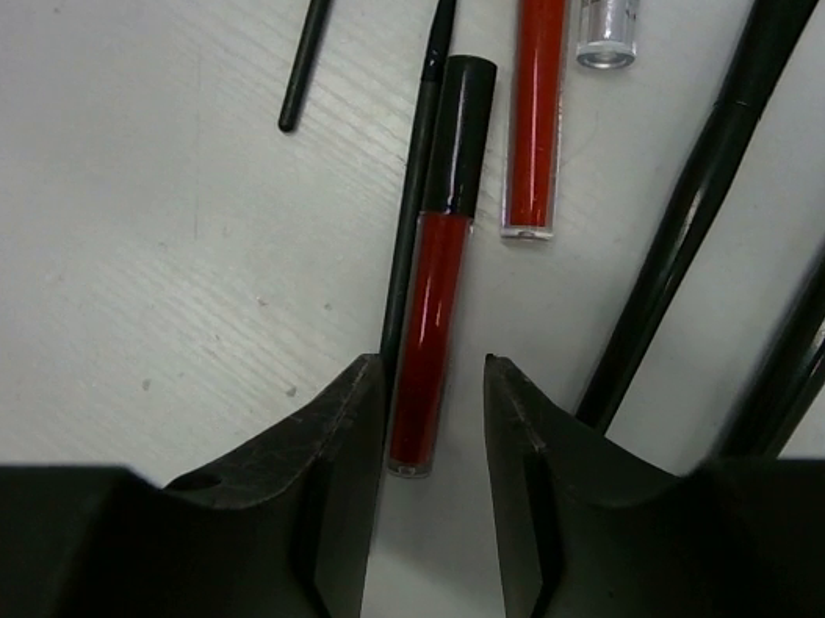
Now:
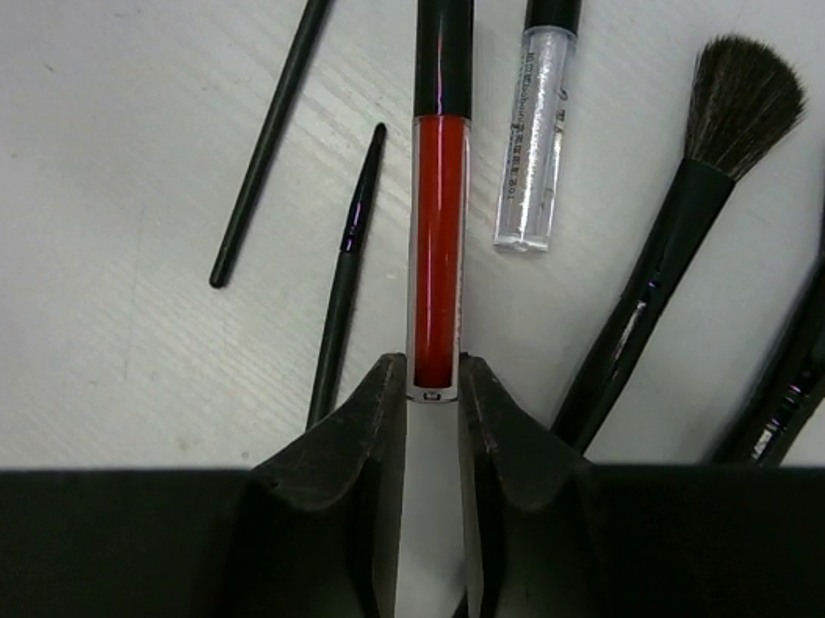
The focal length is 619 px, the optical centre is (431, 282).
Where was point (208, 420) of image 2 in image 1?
[288, 273]
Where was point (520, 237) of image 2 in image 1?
[606, 44]
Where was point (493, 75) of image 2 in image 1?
out of view
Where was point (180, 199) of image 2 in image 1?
[239, 42]
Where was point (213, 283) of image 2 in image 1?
[282, 127]
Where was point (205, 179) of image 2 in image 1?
[264, 18]
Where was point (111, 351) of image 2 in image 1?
[179, 210]
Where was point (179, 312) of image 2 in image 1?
[247, 162]
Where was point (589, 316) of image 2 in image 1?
[680, 132]
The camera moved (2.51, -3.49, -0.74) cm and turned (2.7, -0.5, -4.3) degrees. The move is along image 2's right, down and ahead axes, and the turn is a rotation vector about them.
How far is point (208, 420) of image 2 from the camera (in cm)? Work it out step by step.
Same point in image 1: (288, 273)
Lens distortion: small
Corrected for the turn = (288, 273) rotated by (-2.7, 0.5, 4.3) degrees = (294, 292)
Disparity in y = 292 - 420 = -128 px
Pixels from centre = 292 - 282 = 10 px
Depth = (focal length × move down - pixels from centre × move ahead) / disparity = (619 × (-3.49) - 10 × (-0.74)) / (-128) = (-2160.31 - (-7.4)) / (-128) = -2152.91 / (-128) = 16.8 cm
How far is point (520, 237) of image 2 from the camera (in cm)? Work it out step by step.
Same point in image 1: (606, 44)
Lens distortion: small
Corrected for the turn = (606, 44) rotated by (-2.7, 0.5, 4.3) degrees = (625, 90)
Disparity in y = 90 - 237 = -147 px
Pixels from centre = 90 - 282 = -192 px
Depth = (focal length × move down - pixels from centre × move ahead) / disparity = (619 × (-3.49) - (-192) × (-0.74)) / (-147) = (-2160.31 - 142.08) / (-147) = -2302.39 / (-147) = 15.7 cm
